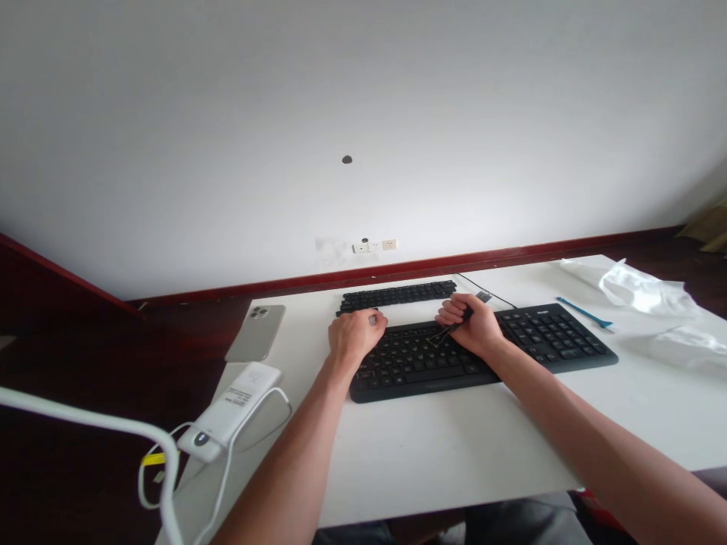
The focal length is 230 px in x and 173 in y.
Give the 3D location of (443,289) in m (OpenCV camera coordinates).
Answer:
(0.185, 0.052, 0.531)

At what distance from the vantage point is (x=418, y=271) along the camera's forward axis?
1.54 m

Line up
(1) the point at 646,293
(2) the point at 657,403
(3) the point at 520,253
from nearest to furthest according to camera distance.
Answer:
(2) the point at 657,403
(1) the point at 646,293
(3) the point at 520,253

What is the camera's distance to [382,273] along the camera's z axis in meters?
1.60

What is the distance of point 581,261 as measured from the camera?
1.805 feet

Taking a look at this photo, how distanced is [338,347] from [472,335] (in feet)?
0.72

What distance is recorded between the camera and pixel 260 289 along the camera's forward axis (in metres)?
1.72

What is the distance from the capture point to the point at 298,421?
0.996ft

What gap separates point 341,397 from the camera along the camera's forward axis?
1.090 ft

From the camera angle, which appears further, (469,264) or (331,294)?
(469,264)

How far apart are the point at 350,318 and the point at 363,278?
1214 millimetres

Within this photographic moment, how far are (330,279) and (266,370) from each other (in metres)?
1.26

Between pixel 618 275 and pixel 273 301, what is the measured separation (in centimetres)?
77.1

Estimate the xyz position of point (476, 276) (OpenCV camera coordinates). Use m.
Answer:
(0.276, 0.014, 0.562)

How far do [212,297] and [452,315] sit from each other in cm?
188.2

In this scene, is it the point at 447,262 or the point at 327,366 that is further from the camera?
the point at 447,262

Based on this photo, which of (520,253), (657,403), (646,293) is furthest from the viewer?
(520,253)

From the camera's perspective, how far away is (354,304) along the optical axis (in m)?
0.53

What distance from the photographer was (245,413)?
0.35 m

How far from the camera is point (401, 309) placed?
50.1cm

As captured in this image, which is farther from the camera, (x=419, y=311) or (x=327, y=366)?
(x=419, y=311)

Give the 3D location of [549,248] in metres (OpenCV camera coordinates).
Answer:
(1.191, -0.200, 1.452)

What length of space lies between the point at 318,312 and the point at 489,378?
0.35 meters
